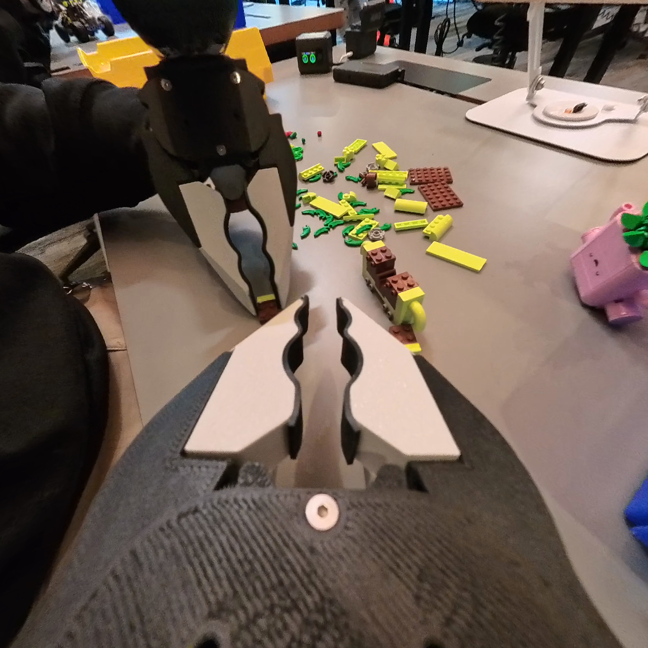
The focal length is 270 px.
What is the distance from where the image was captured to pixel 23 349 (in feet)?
0.596

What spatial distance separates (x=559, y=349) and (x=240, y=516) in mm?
221

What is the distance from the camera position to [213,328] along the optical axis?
0.223m

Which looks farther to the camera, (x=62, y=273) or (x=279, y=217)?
(x=62, y=273)

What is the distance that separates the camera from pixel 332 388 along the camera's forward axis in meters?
0.183

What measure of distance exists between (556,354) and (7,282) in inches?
15.43

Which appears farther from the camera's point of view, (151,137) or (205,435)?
(151,137)

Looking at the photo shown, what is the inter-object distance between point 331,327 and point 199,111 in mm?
164

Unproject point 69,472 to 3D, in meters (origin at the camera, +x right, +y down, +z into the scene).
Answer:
(-0.157, 0.091, 0.167)

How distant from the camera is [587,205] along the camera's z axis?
0.880 ft

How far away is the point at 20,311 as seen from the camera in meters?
0.196

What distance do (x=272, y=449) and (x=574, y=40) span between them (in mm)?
2317

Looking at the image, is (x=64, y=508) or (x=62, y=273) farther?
(x=62, y=273)

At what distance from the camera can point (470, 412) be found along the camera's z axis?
0.241 ft

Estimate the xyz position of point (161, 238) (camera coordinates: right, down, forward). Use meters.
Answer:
(-0.182, -0.095, 0.304)

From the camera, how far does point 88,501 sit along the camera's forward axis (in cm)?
18.7

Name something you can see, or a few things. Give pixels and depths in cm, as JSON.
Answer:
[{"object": "lime plate", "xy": [266, 298], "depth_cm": 22.6}, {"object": "yellow bin", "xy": [119, 59], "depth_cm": 40.7}, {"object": "assembly", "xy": [394, 284], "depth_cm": 19.0}]

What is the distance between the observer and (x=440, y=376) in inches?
3.35
